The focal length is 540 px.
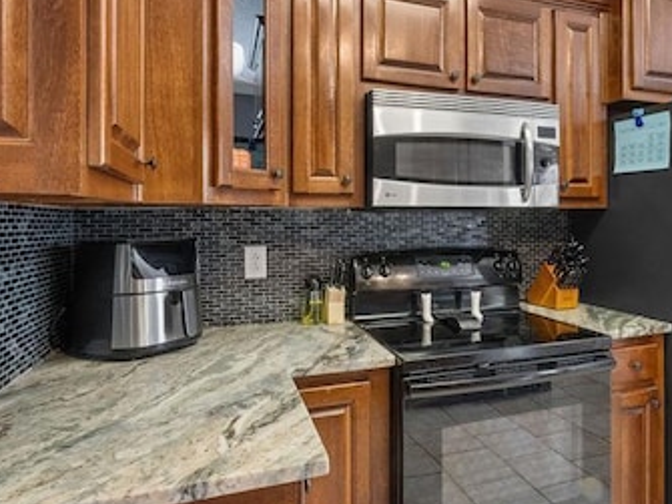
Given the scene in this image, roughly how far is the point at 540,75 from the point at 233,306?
1.54 m

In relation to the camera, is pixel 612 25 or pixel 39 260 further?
pixel 612 25

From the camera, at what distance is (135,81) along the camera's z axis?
1.24m

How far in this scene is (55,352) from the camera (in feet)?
6.30

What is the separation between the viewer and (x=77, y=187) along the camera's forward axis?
0.93 meters

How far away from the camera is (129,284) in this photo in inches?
69.6

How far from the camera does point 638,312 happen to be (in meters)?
2.07

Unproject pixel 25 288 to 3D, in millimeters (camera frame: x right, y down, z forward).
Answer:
(-826, 91, 1694)

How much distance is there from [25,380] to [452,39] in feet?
5.66

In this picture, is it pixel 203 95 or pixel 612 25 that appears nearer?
pixel 203 95

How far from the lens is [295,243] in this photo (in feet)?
7.43

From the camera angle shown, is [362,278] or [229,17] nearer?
[229,17]

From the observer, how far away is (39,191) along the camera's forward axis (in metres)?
0.92

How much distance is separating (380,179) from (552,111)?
2.61ft

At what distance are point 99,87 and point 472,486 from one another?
4.87ft

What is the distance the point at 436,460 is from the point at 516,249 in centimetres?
117

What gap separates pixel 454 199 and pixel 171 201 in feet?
3.25

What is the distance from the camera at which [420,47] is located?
197cm

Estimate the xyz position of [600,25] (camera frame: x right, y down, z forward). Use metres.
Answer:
(1.14, -0.98, 2.13)

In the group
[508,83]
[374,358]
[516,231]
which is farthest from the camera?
[516,231]

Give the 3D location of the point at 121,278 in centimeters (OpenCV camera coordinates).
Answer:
(-61, 7, 177)

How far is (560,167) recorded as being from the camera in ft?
7.04

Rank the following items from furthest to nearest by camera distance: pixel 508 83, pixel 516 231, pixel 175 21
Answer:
pixel 516 231 → pixel 508 83 → pixel 175 21
